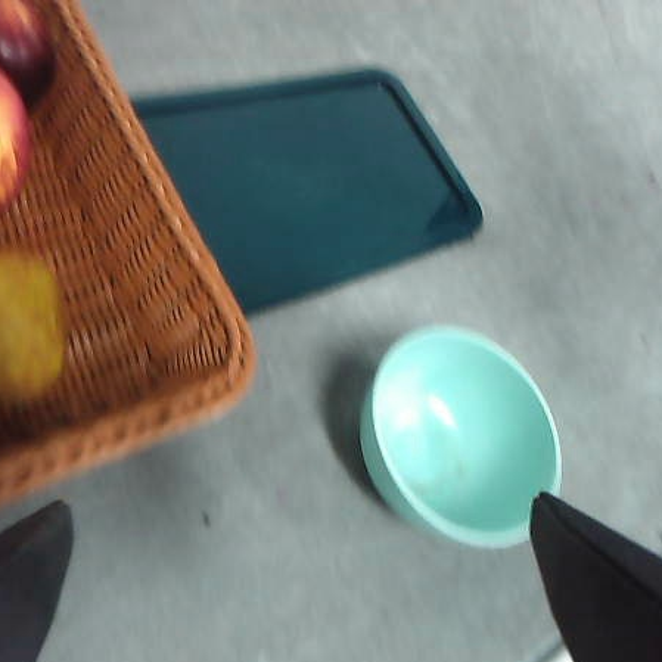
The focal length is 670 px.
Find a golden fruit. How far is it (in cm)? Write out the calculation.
Position in the image: (3, 325)
Opposite edges: (0, 400), (12, 250)
Span in the image = sqrt((12 - 0)**2 + (400 - 250)**2) = 150 px
Real span ~ 6.8 cm
Depth = focal length * real span / span in the image = 670 * 6.8 / 150 = 30.4 cm
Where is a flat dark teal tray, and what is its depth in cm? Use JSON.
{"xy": [301, 177], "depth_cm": 47.1}
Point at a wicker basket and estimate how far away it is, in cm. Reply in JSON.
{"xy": [117, 369], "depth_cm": 35.5}
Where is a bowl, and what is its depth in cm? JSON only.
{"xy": [460, 435], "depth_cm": 43.1}
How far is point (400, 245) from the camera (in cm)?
47.9
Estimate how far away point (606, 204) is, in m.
0.604
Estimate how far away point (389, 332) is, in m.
0.448
